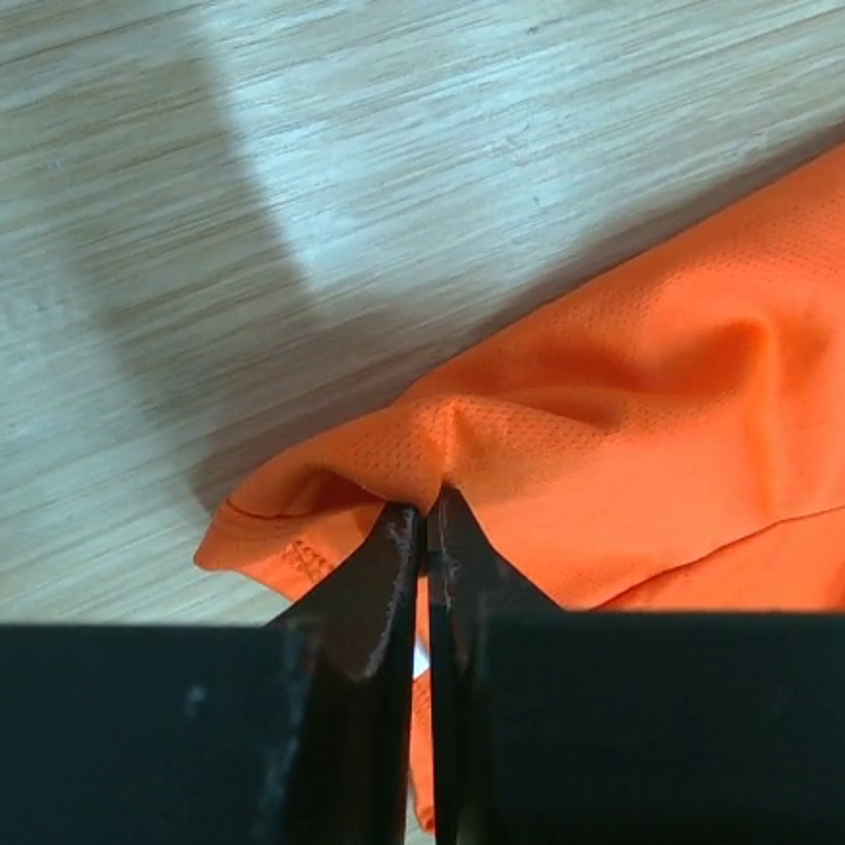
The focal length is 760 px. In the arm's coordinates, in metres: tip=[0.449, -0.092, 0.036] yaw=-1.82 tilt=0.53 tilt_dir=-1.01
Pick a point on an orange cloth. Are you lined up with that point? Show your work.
Orange cloth: at (797, 408)
Going straight down, the gripper lands at: (393, 444)
Error right in the picture ≈ 0.106 m
Error up in the picture ≈ -0.007 m (measured in the arm's xy plane; from this camera angle, the point appears above the landing spot)
Picture right, in the arm's axes = (cos(yaw), sin(yaw)) = (cos(-1.82), sin(-1.82)) = (-0.247, -0.969)
Picture up, in the arm's axes = (-sin(yaw), cos(yaw)) = (0.969, -0.247)
Move = error right × picture right + error up × picture up = 0.106 × (-0.247, -0.969) + (-0.007) × (0.969, -0.247) = (-0.033, -0.101) m
Target = tip + move = (0.449, -0.092) + (-0.033, -0.101) = (0.416, -0.193) m
Length of the move = √((-0.033)² + (-0.101)²) = 0.106 m
Lined up (within 0.02 m)? 0.106 ≥ 0.02, so no
